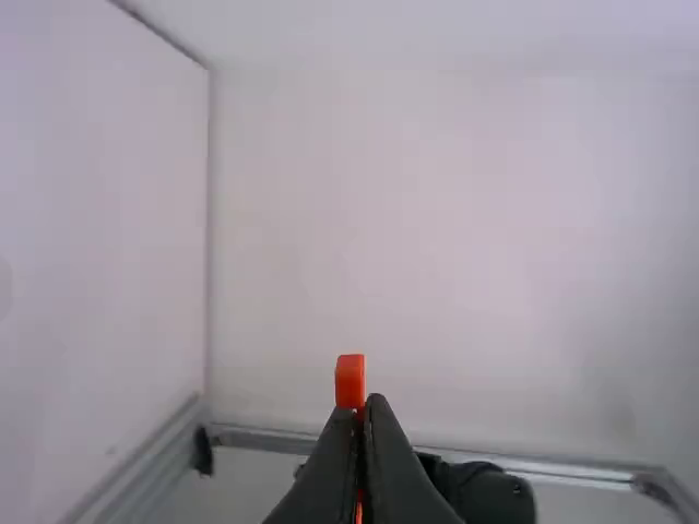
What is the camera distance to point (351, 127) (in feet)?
2.880

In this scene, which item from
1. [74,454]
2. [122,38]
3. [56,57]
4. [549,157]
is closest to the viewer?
[56,57]

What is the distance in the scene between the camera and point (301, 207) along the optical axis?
0.907 metres

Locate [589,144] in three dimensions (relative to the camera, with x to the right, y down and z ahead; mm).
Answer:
(461, -244, 847)

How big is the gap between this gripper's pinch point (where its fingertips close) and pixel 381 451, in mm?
28

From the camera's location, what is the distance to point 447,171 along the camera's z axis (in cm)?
87.5

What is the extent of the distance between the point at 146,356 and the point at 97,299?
0.562ft

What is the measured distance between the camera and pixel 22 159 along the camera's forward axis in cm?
45.1

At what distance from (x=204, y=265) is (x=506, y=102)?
71.7 cm

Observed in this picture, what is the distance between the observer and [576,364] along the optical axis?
0.901 m

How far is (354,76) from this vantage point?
864mm

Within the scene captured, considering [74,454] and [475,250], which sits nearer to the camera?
[74,454]

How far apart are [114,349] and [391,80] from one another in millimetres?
699

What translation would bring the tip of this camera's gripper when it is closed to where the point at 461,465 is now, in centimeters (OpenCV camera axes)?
(7.1, 10.4, 19.9)

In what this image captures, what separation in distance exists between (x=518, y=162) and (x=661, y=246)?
337 millimetres

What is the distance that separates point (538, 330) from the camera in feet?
2.951

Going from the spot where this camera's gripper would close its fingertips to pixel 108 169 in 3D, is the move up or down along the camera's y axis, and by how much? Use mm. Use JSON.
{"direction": "up", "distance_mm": 169}

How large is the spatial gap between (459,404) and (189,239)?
2.196ft

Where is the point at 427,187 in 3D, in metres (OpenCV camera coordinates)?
(0.142, -0.163, 0.882)

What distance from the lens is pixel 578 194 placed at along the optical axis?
861 millimetres

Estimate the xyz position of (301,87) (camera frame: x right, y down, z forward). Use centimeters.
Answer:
(-11.7, -36.8, 87.6)

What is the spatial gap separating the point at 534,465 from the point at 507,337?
279 millimetres

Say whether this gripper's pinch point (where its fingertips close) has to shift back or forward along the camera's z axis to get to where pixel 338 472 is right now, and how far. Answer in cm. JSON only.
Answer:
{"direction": "back", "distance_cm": 3.3}

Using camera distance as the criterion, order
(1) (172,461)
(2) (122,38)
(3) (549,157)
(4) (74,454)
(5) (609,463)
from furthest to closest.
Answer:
(5) (609,463) > (3) (549,157) > (1) (172,461) > (2) (122,38) > (4) (74,454)

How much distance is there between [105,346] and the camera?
2.003 feet

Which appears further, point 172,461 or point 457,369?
point 457,369
